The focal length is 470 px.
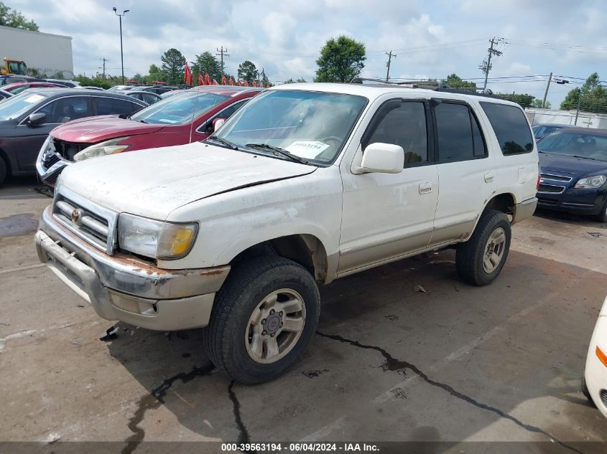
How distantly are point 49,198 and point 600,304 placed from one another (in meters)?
7.78

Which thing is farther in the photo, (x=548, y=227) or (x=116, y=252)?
(x=548, y=227)

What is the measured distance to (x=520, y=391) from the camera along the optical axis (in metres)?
3.30

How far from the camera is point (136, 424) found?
2.73m

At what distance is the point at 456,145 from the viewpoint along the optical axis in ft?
14.4

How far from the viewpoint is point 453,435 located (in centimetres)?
282

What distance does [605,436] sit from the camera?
2.94 metres

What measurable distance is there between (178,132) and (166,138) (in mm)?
209

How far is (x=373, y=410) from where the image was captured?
9.82 feet

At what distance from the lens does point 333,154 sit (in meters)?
3.43

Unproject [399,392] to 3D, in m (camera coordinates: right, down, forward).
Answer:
(0.65, 1.12, 3.19)

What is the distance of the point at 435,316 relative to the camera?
4.39 meters

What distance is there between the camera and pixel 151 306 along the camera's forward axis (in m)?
2.63

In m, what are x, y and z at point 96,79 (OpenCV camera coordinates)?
(-22.51, -16.02, 51.31)

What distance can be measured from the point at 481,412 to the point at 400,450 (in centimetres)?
71

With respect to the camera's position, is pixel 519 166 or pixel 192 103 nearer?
pixel 519 166

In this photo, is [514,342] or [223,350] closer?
[223,350]

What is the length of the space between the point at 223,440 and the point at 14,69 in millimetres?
47298

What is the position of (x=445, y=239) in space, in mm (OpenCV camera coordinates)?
(1349, 116, 4473)

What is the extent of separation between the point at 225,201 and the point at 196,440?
1.36 m

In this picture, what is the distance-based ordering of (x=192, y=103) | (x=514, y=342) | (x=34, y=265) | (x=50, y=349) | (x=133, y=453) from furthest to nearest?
(x=192, y=103), (x=34, y=265), (x=514, y=342), (x=50, y=349), (x=133, y=453)

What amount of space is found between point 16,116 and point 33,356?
20.7 ft

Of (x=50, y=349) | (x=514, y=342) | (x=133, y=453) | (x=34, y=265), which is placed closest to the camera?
(x=133, y=453)
